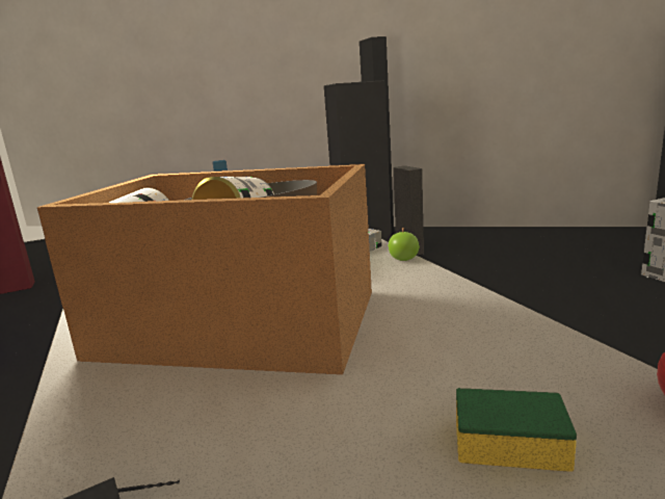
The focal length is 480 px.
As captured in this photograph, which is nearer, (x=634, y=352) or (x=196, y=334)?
(x=196, y=334)

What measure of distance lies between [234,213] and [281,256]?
73 millimetres

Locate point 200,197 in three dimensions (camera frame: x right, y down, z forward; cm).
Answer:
(-17.0, -6.7, 61.9)

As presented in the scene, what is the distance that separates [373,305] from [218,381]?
0.939 ft

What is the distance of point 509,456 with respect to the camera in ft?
1.380

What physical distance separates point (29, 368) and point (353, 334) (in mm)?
2075

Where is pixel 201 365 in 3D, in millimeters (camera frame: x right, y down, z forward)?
(-172, 151, 631)

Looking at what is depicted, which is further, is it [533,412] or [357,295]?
[357,295]

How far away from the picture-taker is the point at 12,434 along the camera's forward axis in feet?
5.591

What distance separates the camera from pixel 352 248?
2.165 feet

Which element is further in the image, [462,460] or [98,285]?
[98,285]

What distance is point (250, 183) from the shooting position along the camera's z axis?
2.146 ft

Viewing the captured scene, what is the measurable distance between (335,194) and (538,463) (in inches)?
13.11

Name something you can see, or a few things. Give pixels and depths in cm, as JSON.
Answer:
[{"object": "sponge", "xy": [514, 429], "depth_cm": 41.4}]

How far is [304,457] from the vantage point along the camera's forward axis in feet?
1.497

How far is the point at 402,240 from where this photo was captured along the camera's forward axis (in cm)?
94.9

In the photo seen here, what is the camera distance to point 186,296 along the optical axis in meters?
0.603

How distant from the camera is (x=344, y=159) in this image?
2.120m
